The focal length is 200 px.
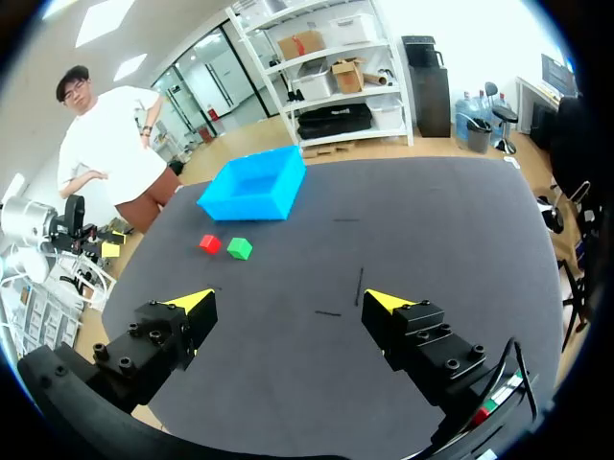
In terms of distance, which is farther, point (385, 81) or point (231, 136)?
point (231, 136)

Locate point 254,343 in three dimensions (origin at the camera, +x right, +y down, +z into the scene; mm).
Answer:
(-62, 178, 259)

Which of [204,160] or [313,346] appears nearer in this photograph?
[313,346]

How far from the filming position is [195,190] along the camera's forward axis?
2.308 ft

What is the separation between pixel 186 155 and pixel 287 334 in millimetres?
4427

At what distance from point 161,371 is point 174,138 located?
192.84 inches

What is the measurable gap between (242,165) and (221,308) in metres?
0.371

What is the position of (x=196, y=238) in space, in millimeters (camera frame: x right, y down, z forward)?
(-263, 38, 489)

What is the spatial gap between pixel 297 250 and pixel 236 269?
12.7 centimetres

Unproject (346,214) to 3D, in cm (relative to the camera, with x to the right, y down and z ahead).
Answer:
(9.0, -1.7, 35.7)

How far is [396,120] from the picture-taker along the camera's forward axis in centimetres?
141.8

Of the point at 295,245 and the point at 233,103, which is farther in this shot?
the point at 233,103

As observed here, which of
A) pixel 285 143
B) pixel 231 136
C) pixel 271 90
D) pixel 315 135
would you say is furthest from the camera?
pixel 231 136

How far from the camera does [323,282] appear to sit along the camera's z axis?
28.8cm

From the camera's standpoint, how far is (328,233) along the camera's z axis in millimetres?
344

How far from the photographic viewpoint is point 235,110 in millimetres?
3488

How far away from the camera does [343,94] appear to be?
136.6 cm

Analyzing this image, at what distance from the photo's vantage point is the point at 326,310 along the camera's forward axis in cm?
25.8

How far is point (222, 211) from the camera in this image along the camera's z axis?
44.6cm

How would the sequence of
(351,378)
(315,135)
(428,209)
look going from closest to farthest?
(351,378), (428,209), (315,135)

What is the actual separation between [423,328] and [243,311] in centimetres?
29.6

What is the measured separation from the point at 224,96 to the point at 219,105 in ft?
0.845

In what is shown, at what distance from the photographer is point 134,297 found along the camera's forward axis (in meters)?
0.433
